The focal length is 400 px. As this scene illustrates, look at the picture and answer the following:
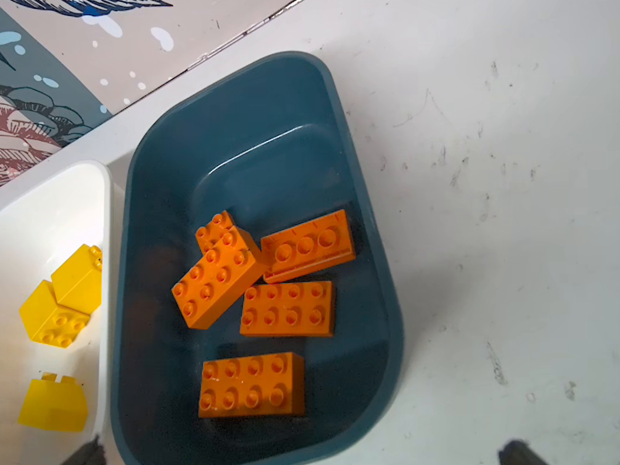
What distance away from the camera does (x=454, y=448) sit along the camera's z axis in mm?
203

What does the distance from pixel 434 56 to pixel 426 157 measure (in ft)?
0.287

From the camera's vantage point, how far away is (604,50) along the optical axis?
262 millimetres

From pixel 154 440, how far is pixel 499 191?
0.244m

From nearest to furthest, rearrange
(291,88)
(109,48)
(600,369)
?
(600,369), (291,88), (109,48)

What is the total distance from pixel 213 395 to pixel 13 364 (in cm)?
21.2

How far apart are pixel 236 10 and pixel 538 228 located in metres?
0.380

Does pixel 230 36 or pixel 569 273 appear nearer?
pixel 569 273

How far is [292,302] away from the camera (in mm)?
257

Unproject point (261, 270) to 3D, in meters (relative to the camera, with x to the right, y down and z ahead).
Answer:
(-0.032, 0.023, 0.264)

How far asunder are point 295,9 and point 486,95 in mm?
226

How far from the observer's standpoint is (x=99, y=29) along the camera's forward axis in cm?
42.9

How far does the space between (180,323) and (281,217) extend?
0.335 feet

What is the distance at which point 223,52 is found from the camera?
0.430m

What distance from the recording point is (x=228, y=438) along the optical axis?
0.244 meters

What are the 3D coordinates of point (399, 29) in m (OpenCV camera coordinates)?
(0.075, -0.160, 0.339)

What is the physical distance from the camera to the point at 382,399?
163 millimetres

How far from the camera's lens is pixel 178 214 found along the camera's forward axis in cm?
32.1

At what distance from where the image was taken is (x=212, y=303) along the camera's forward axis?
10.19 inches

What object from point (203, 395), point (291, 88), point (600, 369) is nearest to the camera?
point (600, 369)

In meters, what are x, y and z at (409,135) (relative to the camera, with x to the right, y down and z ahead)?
(0.072, -0.066, 0.290)

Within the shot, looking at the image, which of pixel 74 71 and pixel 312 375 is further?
pixel 74 71

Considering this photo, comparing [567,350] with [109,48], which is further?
[109,48]
